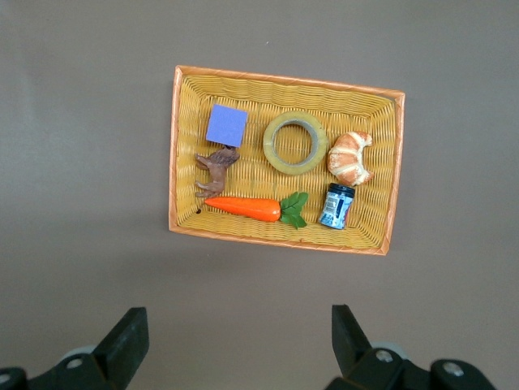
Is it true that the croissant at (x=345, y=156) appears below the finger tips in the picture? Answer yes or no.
No.
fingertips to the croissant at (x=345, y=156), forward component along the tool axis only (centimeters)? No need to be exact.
Looks like 40 cm.
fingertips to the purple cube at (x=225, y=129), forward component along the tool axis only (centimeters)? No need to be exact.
Looks like 38 cm.
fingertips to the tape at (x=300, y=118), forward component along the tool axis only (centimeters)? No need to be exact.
Looks like 40 cm.
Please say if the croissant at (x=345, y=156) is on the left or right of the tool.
Pretty sure it's right.
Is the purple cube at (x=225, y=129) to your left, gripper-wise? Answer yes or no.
Yes
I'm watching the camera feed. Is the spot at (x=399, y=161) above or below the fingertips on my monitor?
The spot at (x=399, y=161) appears above the fingertips in the 2D image.
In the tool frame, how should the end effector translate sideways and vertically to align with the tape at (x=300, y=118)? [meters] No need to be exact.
The sideways and vertical offset from the gripper's axis to the tape at (x=300, y=118) is 0.08 m to the right and 0.15 m up.
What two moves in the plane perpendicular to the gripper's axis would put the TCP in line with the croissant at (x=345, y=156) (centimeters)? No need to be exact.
Aligning the claw with the croissant at (x=345, y=156) in the tool frame takes 16 cm to the right and 8 cm up.
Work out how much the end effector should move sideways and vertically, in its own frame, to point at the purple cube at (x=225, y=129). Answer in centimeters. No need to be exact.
Go 5 cm to the left and 13 cm up.
